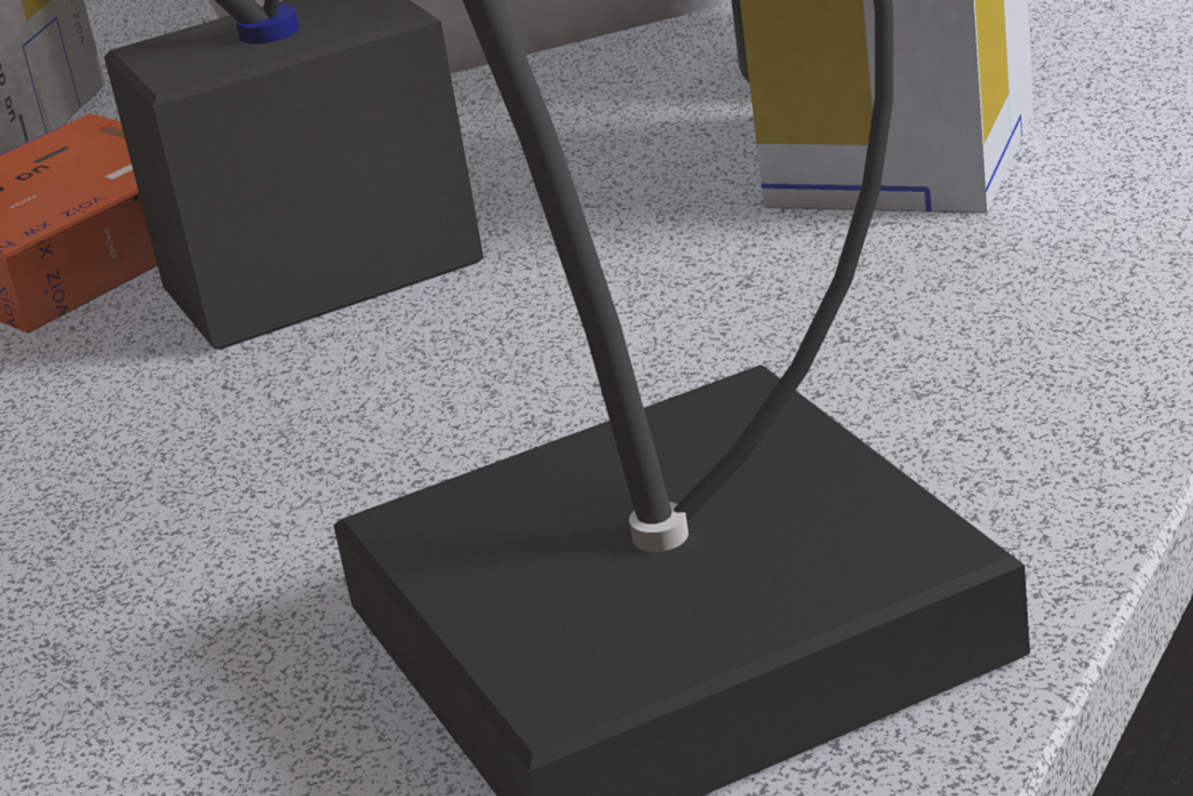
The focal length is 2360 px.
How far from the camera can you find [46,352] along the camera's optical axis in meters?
0.693

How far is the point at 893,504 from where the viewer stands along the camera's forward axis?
509 mm

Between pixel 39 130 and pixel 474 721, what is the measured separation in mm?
431

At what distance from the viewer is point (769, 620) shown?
1.570 ft

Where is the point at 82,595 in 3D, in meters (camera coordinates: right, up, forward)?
(-0.125, -0.048, 0.574)

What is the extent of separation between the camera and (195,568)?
1.894 feet

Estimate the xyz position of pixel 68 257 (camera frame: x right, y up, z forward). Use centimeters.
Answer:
(-15.9, 4.2, 70.9)

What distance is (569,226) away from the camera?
48.8cm

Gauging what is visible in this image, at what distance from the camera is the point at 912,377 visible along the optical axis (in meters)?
0.609

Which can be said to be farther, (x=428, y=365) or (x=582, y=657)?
(x=428, y=365)

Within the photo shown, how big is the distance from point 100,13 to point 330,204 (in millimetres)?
328

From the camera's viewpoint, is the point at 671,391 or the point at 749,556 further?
the point at 671,391

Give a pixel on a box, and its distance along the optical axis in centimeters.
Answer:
(68,222), 70.8 centimeters

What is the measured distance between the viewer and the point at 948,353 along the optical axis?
0.618 m

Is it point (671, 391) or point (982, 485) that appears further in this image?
point (671, 391)

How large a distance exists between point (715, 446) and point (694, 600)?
0.061 meters

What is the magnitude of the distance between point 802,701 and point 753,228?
9.90 inches

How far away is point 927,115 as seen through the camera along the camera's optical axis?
2.219ft
